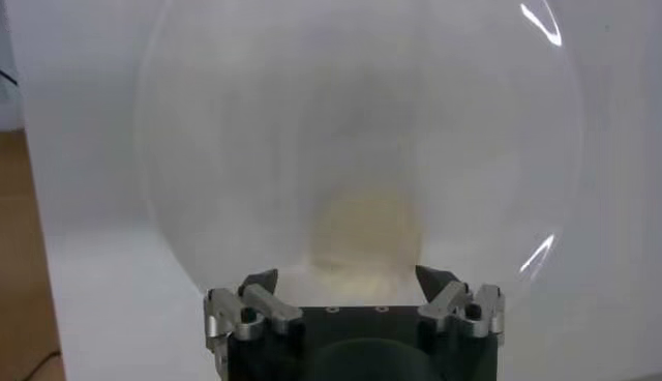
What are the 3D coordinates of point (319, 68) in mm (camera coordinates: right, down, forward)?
(-10, -88, 236)

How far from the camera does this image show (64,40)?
209 millimetres

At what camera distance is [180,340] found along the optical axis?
0.235 metres

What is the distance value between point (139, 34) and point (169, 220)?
120 millimetres

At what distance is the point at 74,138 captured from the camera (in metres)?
0.214

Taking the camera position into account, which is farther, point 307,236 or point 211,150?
point 307,236

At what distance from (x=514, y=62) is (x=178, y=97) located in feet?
0.793

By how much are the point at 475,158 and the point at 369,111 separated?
0.304 ft

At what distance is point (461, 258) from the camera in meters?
0.272

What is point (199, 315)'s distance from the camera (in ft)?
0.776

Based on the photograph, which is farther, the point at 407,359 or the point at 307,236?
the point at 307,236

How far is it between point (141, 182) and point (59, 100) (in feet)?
0.226

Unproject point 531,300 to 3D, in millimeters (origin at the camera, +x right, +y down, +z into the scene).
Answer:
(170, 89, 291)

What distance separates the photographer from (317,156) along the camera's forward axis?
0.241 m

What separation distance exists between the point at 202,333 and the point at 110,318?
60 mm

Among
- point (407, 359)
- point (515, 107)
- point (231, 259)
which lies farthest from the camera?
point (515, 107)

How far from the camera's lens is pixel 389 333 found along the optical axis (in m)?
0.144

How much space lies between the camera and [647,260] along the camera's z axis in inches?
12.57

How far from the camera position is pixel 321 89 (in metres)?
0.237

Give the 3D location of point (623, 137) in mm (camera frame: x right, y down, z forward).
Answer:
(257, -53, 299)

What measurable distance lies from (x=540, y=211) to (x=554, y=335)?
0.383 ft

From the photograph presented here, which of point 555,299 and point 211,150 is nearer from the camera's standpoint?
point 211,150

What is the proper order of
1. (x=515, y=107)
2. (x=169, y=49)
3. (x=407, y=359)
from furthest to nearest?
(x=515, y=107) → (x=169, y=49) → (x=407, y=359)
